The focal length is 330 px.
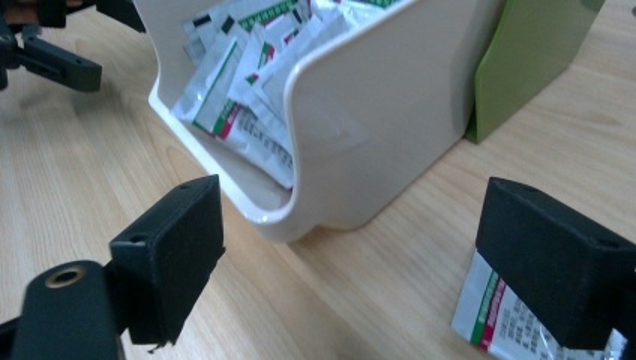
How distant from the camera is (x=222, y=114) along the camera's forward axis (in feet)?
0.51

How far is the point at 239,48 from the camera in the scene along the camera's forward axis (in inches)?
6.98

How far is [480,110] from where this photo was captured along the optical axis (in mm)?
175

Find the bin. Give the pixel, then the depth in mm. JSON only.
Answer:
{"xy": [375, 135], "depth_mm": 136}

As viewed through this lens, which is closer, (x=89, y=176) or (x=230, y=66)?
(x=230, y=66)

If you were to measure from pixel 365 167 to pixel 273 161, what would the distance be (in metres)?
0.05

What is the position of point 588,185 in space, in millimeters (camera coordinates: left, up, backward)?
(-152, -3, -181)

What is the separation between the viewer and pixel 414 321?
147 mm

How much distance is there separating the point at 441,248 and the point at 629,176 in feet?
0.39

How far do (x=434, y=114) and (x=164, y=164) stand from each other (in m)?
0.18

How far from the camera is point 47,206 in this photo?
0.22 metres

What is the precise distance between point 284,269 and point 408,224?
0.235 ft

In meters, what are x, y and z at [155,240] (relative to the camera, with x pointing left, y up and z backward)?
(0.031, -0.012, -0.062)

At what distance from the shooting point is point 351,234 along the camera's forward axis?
0.18 m

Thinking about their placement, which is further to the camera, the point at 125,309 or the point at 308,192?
the point at 308,192

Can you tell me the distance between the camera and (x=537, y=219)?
7.5 cm

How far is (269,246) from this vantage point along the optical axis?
181 millimetres

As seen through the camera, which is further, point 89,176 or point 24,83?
point 24,83
